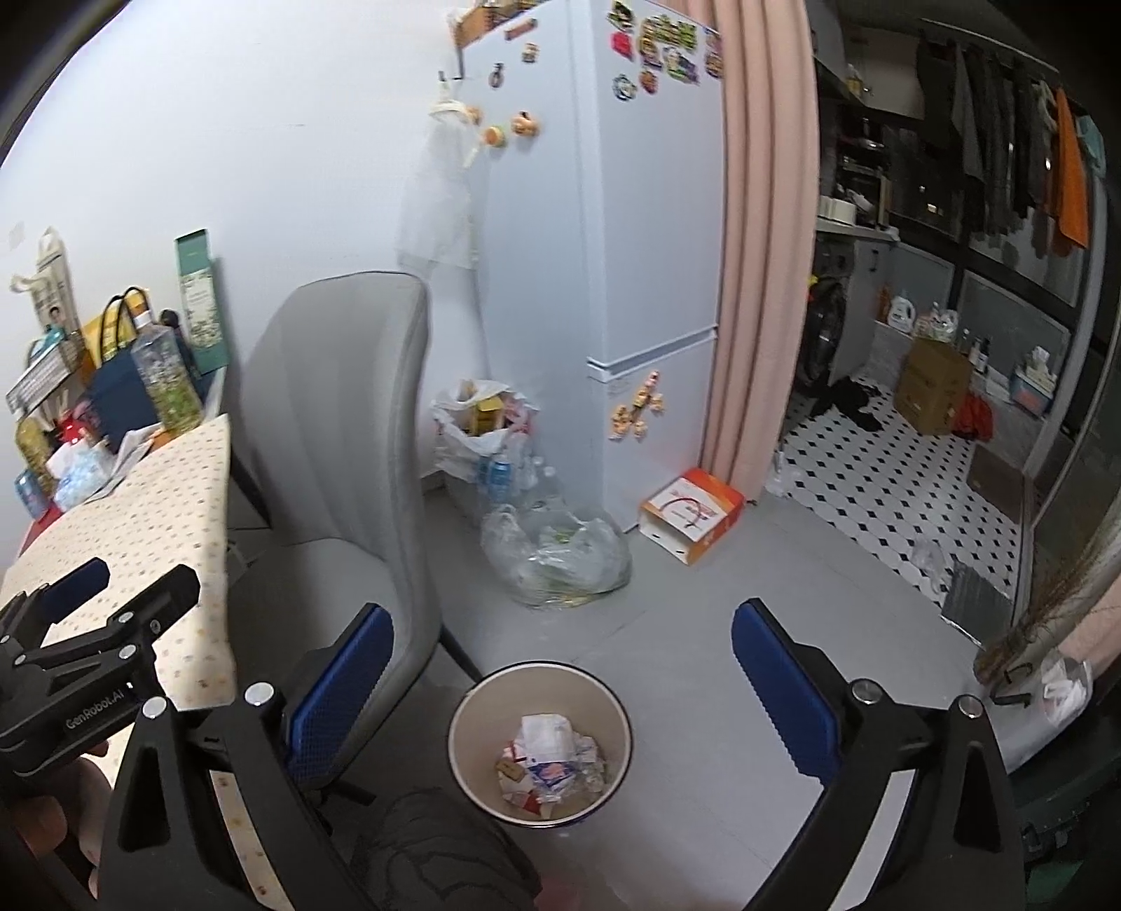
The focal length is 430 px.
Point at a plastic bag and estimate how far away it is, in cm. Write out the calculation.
Pixel: (562, 558)
Edges: (485, 553), (630, 562)
Apparent size = √((630 − 485)² + (562 − 553)²) = 145 px
Real size ≈ 36.3 cm
Depth = focal length × real size ÷ apparent size = 430 × 36.3 ÷ 145 = 107.6 cm
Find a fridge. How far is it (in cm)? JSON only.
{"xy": [597, 216], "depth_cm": 70.7}
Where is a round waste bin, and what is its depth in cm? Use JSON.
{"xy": [534, 687], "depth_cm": 60.9}
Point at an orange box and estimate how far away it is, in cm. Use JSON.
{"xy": [686, 517], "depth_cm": 121.5}
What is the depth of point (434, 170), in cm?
88.8
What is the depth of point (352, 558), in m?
0.715
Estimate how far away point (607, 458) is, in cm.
106.8
